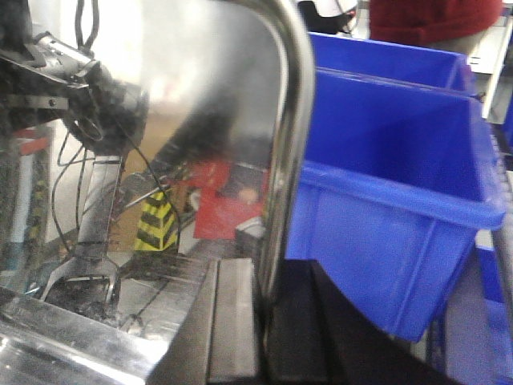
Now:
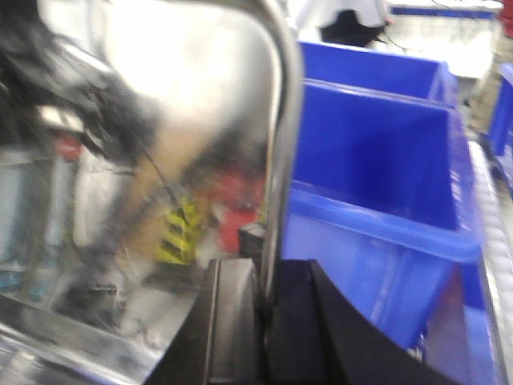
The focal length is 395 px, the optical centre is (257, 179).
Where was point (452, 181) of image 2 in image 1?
[475, 161]
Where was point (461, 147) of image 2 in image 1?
[482, 132]
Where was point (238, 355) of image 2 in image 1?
on the gripper
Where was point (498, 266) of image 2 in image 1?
out of view
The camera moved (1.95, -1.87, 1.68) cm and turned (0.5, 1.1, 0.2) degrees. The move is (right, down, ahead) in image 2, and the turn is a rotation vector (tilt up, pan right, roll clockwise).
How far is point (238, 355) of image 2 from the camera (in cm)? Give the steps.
In image 1: it moves with the camera, so can't triangulate
Estimated depth ≈ 8.2 cm
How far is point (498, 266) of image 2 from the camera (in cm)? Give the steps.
In image 1: out of view, so can't triangulate
Estimated depth ≈ 48.3 cm
